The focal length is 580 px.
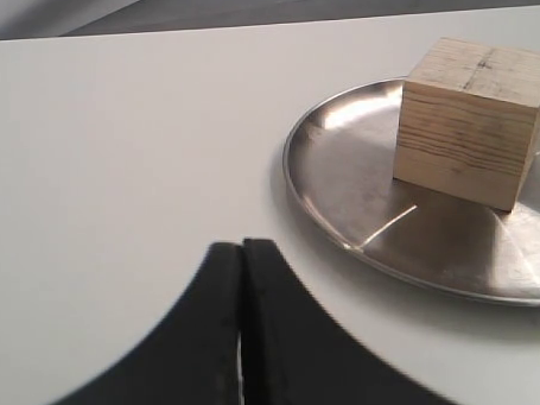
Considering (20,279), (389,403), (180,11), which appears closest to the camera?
(389,403)

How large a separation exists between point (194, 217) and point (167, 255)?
0.037 m

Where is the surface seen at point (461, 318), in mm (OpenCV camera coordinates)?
(101, 61, 325)

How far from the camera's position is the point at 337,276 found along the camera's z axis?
13.67 inches

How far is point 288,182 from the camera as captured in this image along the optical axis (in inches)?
15.20

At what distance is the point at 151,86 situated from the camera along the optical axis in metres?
0.534

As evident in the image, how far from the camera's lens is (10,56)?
0.590 meters

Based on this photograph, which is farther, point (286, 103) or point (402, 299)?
point (286, 103)

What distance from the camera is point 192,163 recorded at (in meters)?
0.438

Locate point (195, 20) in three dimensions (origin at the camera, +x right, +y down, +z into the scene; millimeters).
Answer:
(-129, -313, 982)

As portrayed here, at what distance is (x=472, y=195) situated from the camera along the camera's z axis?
389 mm

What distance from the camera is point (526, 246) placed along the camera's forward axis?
0.359 metres

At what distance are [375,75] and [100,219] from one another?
0.287 meters

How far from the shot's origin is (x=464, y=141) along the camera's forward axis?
1.210 feet

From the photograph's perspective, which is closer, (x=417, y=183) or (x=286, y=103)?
(x=417, y=183)

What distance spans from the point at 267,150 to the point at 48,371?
222mm

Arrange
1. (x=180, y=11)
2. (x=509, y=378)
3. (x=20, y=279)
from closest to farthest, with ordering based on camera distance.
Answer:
(x=509, y=378), (x=20, y=279), (x=180, y=11)

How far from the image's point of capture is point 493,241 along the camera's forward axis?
362mm

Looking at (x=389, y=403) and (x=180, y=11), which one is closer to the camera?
(x=389, y=403)

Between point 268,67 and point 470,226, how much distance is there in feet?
0.869

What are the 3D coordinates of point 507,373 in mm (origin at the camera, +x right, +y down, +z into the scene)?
(114, 82, 301)

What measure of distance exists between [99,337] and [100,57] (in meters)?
0.353

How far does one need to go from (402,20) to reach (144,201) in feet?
1.218
